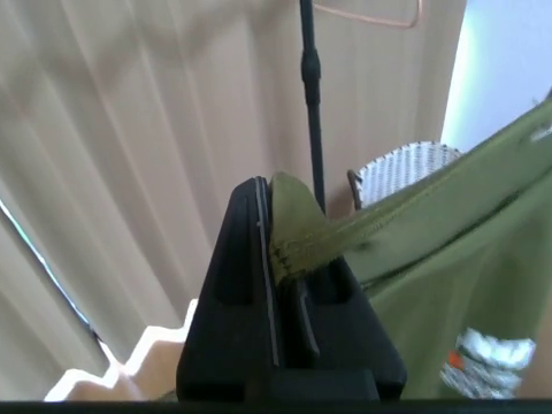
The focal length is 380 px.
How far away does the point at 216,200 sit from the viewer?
102.6cm

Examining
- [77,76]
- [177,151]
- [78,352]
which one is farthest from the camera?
[78,352]

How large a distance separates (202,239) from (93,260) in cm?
28.6

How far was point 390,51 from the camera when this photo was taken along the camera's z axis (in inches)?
43.31

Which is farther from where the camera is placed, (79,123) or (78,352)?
(78,352)

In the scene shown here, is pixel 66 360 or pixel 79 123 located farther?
pixel 66 360

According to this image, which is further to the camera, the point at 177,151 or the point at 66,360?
the point at 66,360

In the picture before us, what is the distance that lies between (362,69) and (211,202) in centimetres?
55.7

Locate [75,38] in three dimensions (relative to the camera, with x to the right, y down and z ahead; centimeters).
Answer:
(-36.8, -30.9, 65.7)

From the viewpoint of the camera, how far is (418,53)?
1172 millimetres

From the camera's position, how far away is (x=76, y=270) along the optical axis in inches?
34.33

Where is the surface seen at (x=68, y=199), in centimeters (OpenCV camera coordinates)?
(-46.1, -1.7, 79.7)

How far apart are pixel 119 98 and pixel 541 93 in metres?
1.143

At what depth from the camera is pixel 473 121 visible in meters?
1.332

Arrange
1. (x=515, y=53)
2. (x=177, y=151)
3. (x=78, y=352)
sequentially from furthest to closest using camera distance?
(x=515, y=53) → (x=78, y=352) → (x=177, y=151)

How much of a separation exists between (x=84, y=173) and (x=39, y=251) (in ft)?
0.671

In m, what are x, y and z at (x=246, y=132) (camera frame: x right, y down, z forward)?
(-0.077, -0.185, 0.941)

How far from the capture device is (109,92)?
0.734m

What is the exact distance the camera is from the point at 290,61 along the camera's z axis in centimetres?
91.4

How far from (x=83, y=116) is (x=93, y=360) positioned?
701 millimetres

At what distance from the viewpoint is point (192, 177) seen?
0.921 m

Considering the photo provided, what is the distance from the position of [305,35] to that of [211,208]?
0.545 metres

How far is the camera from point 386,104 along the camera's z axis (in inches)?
47.05
